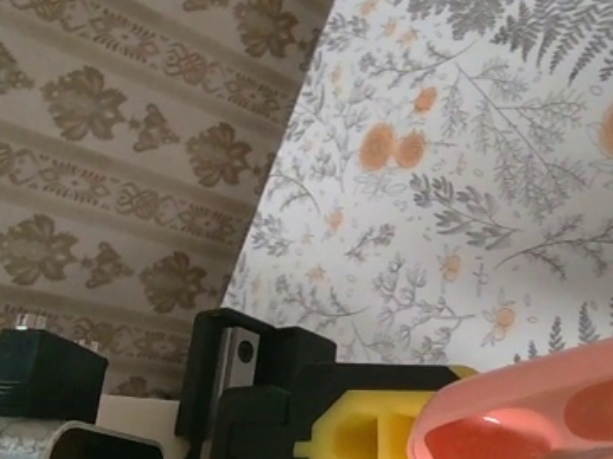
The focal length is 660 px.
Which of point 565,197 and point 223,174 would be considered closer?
point 565,197

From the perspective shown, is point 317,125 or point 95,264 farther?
point 95,264

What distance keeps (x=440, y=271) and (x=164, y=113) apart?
0.354 metres

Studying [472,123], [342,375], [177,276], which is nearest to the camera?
[342,375]

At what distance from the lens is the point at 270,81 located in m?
0.714

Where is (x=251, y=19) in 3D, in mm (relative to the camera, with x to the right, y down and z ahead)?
(-53, -211, 689)

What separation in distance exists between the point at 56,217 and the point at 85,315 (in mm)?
101

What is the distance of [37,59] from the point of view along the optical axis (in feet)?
1.976

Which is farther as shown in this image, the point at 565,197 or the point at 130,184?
the point at 130,184

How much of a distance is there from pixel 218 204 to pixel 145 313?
5.35 inches

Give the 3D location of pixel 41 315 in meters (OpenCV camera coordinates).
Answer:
(-0.248, 0.082, 0.648)

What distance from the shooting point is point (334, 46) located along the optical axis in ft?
2.014

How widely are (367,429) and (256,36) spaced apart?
60.5cm

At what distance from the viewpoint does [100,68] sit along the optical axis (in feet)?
2.061

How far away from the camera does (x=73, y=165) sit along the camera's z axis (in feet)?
2.084

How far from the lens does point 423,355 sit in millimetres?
423

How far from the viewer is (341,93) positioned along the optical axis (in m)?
0.583

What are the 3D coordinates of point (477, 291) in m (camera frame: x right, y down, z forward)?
(0.107, 0.039, 0.401)

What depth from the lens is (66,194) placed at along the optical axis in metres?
0.637

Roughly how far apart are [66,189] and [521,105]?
0.422 meters

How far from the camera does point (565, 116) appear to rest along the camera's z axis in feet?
1.254

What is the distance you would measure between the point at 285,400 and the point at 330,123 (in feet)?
1.470

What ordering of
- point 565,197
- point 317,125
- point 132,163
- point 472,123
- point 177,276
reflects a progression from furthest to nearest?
point 177,276
point 132,163
point 317,125
point 472,123
point 565,197
